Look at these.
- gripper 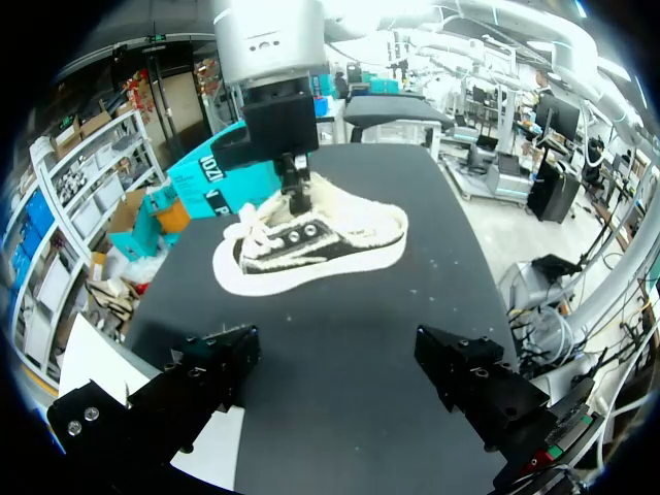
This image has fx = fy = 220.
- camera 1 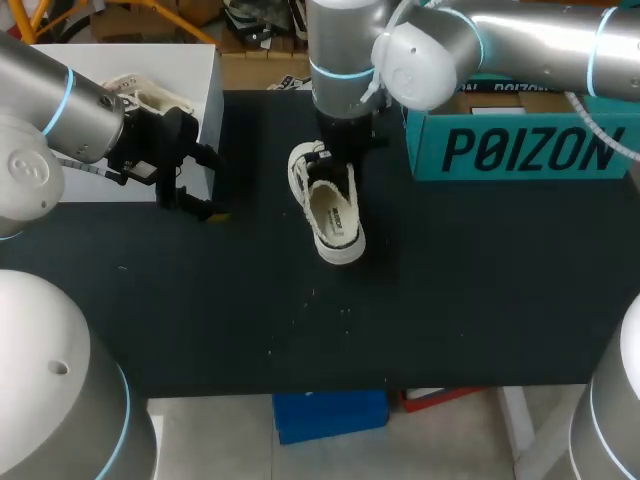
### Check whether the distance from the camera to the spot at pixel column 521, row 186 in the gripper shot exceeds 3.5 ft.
yes

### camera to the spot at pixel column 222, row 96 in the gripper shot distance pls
About 8.7 ft.

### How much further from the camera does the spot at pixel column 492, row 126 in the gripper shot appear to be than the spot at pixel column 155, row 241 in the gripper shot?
5.1 ft more distance.

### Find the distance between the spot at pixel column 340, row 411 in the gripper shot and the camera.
The depth is 0.6 ft.

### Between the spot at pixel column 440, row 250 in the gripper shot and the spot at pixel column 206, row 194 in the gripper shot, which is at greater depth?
Farther: the spot at pixel column 206, row 194 in the gripper shot

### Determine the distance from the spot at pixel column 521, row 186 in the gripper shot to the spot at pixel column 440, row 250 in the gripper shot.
They're about 6.5 ft apart.

